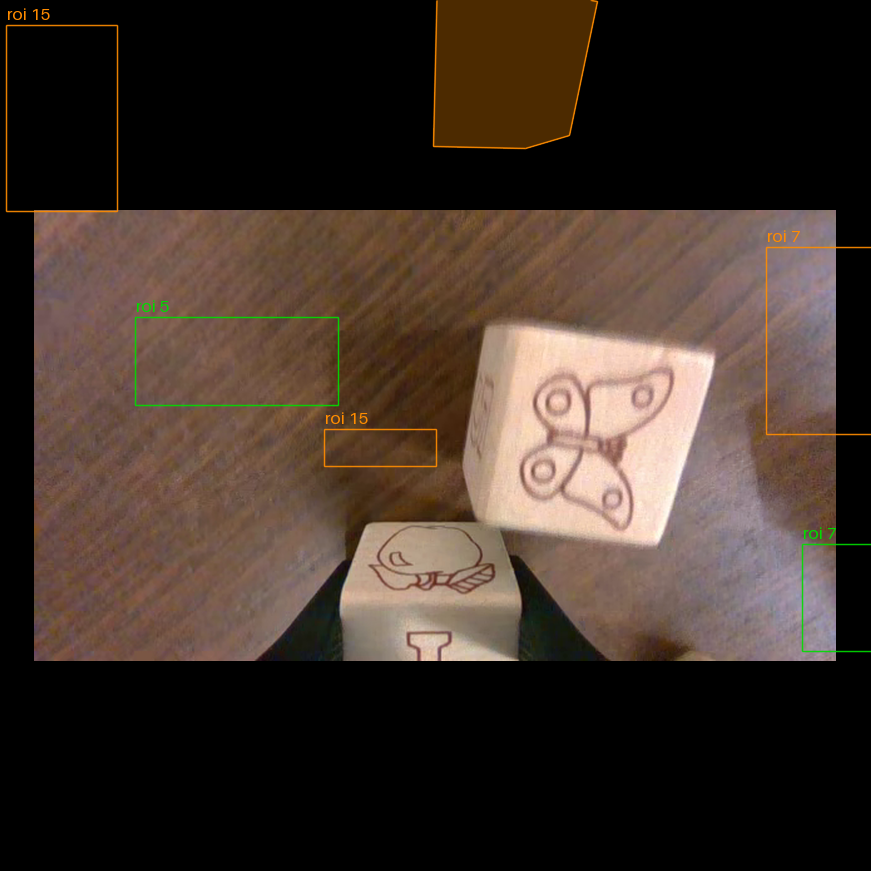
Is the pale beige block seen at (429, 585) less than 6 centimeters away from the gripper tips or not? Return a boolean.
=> true
